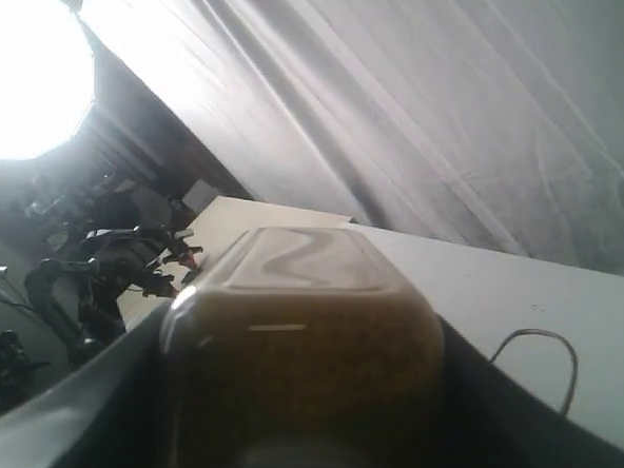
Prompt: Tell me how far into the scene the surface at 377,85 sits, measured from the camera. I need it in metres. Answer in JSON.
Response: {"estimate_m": 0.964}

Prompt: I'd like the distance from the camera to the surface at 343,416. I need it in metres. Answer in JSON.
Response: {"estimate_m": 0.077}

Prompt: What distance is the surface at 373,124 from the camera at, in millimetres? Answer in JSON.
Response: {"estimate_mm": 1115}

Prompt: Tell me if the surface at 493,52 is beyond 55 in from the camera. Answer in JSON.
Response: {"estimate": false}

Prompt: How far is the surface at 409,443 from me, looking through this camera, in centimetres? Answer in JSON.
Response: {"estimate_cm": 7.2}

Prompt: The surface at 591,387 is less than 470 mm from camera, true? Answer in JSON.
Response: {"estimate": false}

